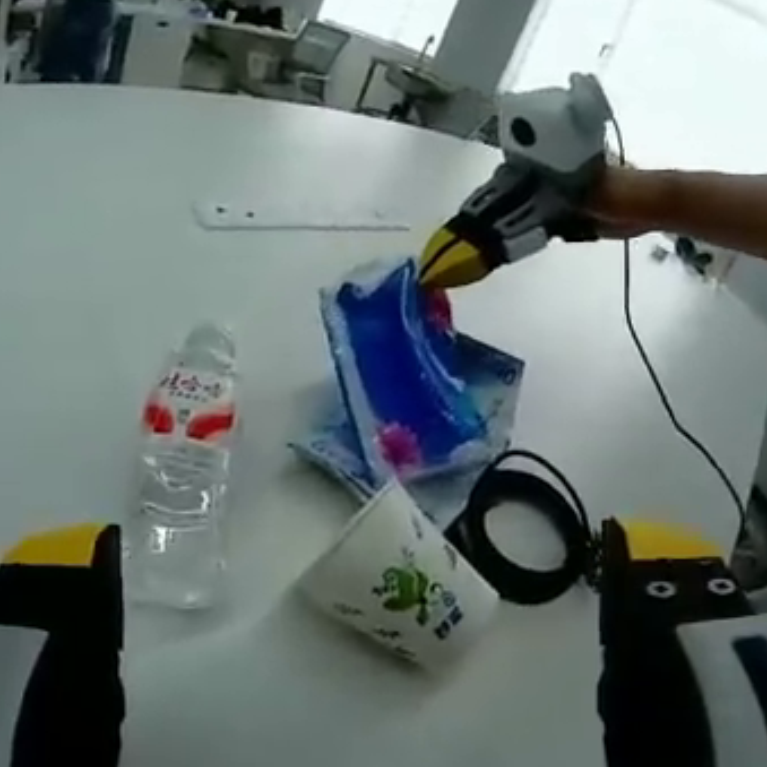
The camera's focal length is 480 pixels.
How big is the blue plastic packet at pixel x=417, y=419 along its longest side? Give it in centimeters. Estimated 14.0cm.
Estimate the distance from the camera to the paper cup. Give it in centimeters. 18.0cm or so.
